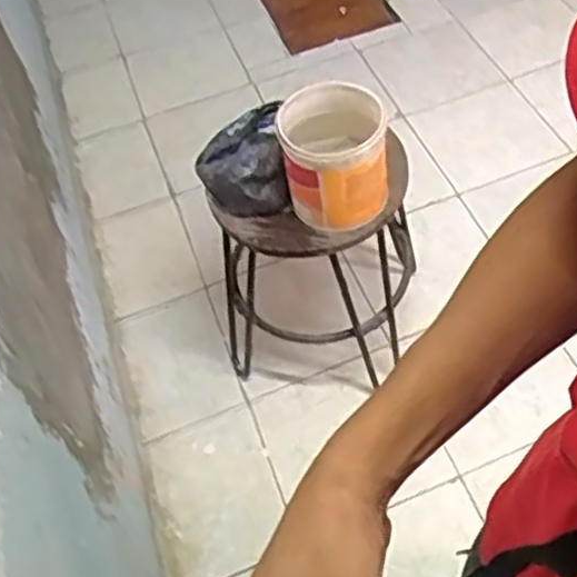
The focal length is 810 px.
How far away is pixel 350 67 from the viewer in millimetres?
2134

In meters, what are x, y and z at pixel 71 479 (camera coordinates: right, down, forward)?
(-0.278, 0.245, 1.085)

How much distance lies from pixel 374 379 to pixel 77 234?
78.3 centimetres

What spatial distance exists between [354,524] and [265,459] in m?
1.080

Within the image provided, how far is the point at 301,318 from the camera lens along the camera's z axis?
1.646 meters

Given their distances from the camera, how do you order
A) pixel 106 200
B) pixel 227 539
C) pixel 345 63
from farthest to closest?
pixel 345 63, pixel 106 200, pixel 227 539

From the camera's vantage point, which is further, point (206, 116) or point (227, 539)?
point (206, 116)

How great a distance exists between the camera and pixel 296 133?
1.183m

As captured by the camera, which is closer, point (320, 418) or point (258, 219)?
point (258, 219)

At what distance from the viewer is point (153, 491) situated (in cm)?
148.8

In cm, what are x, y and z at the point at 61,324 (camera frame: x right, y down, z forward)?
(-34.4, 5.3, 126.6)

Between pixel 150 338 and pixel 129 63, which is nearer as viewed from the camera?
pixel 150 338

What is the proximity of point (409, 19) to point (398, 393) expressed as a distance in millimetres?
2034

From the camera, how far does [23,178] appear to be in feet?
5.068

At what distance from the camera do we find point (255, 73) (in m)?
2.167

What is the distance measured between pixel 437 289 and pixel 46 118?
44.70 inches

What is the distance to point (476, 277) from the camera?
0.452 m

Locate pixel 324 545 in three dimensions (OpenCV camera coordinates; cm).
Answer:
(1.7, 12.0, 38.5)

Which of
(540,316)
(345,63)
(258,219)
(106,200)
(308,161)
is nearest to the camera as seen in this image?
(540,316)

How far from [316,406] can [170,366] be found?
32.4 cm

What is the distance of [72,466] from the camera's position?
109.3 cm

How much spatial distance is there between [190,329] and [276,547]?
4.292ft

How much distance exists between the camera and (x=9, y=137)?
149.0 centimetres
